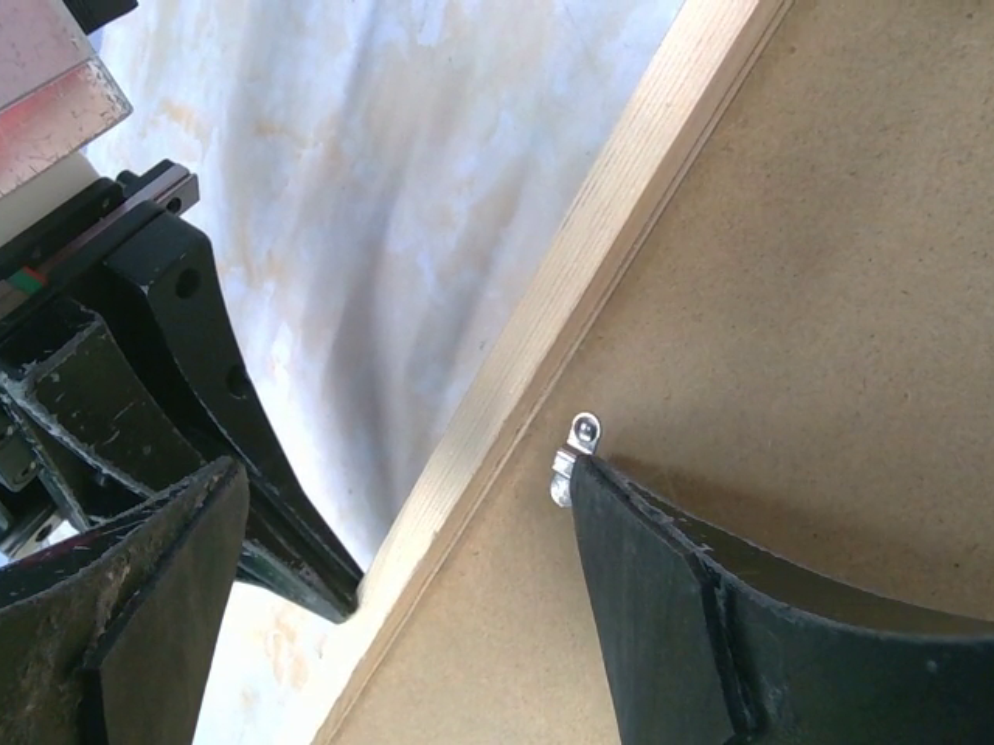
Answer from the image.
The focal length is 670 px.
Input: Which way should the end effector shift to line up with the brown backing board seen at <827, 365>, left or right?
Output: right
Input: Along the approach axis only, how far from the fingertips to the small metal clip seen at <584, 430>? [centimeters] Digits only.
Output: 1
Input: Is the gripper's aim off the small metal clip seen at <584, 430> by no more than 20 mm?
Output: No.
